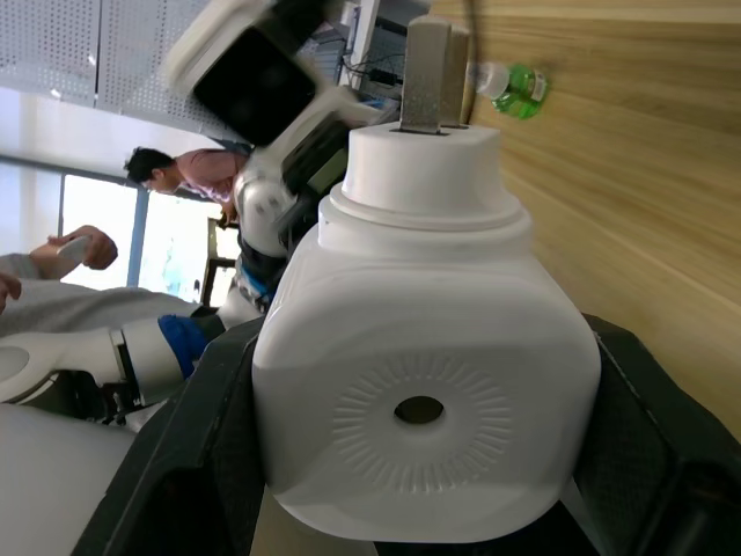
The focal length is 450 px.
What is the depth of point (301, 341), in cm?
6.7
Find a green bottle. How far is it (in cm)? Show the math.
Pixel: (515, 87)
Edges: (477, 76), (543, 99)
Size in the image = sqrt((543 - 477)^2 + (99 - 76)^2) = 70 px
True size: about 6.3 cm
Depth = focal length * true size / size in the image = 450 * 6.3 / 70 = 40.5 cm
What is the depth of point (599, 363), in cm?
7.3
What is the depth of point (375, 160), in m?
0.068
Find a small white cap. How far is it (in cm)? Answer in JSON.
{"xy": [492, 80], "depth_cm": 38.4}
